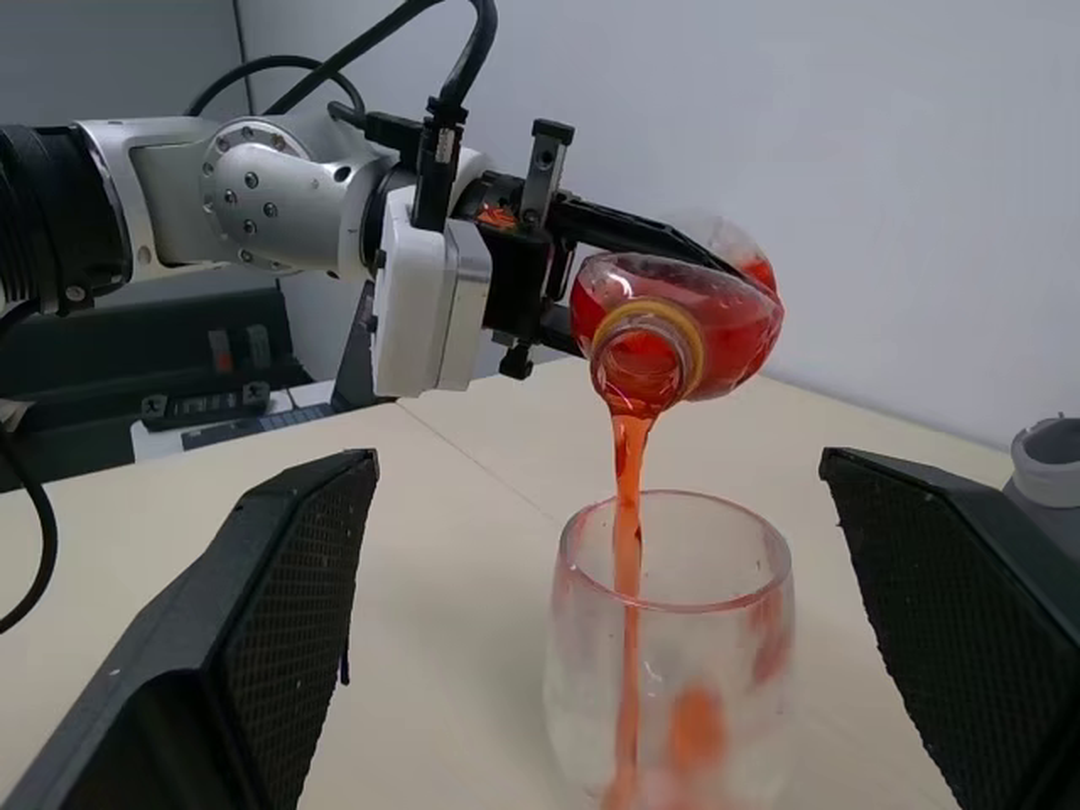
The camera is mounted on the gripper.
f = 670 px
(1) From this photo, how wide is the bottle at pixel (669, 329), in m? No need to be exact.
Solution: About 0.04 metres
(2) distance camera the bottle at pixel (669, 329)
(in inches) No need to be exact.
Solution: About 7 inches
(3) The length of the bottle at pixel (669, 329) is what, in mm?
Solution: About 64 millimetres
